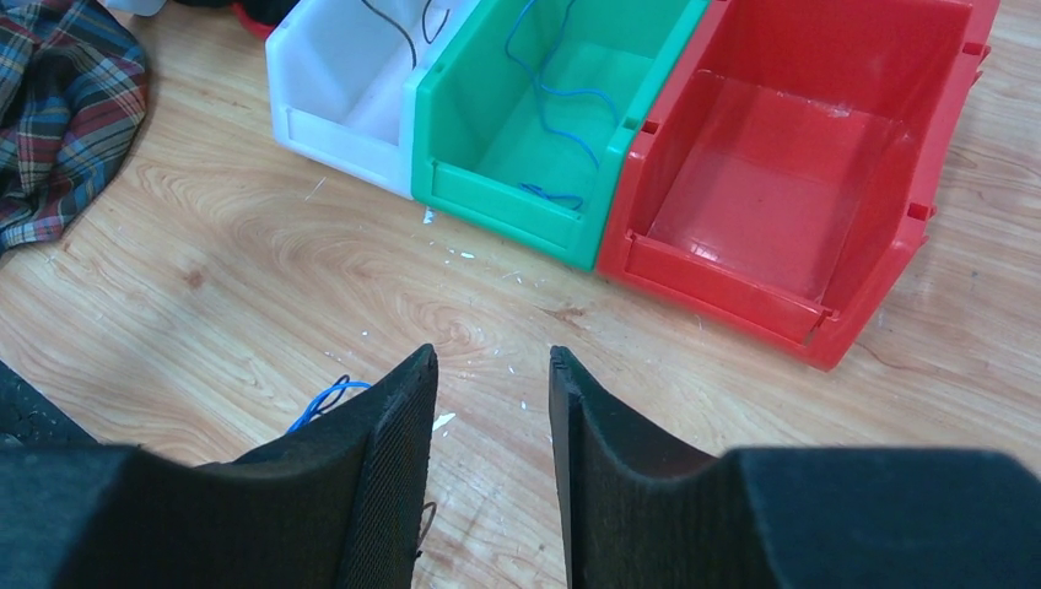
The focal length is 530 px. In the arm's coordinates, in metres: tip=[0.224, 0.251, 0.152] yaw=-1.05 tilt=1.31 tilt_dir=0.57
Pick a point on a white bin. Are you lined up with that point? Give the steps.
White bin: pixel (345, 80)
Where the gripper would land if lowered vertically: (557, 442)
Error right in the image ≈ -0.141 m
Error up in the image ≈ 0.255 m
Image right, in the arm's axes = (cos(yaw), sin(yaw)) = (cos(-1.05), sin(-1.05)) = (0.498, -0.867)
Image up, in the arm's axes = (-sin(yaw), cos(yaw)) = (0.867, 0.498)
Move = error right × image right + error up × image up = -0.141 × (0.498, -0.867) + 0.255 × (0.867, 0.498) = (0.151, 0.249) m
Target = tip + move = (0.224, 0.251) + (0.151, 0.249) = (0.375, 0.500) m
Distance to move = √(0.151² + 0.249²) = 0.291 m
Lined up (within 0.02 m)? 0.291 ≥ 0.02, so no
